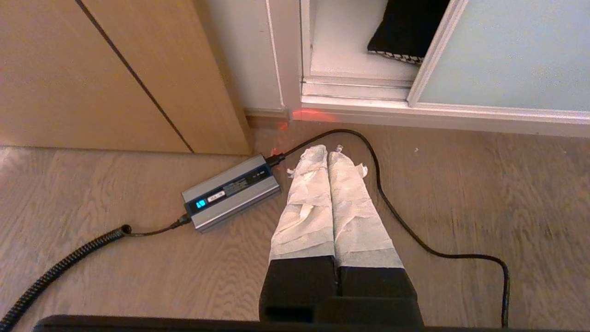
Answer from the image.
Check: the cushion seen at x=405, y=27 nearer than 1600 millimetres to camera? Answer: yes
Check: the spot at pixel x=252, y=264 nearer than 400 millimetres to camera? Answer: no
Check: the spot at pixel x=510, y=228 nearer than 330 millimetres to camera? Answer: no
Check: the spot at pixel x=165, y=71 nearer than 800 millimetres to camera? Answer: yes
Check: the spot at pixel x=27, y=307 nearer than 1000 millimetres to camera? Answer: yes
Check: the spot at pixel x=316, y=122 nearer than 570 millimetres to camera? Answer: no
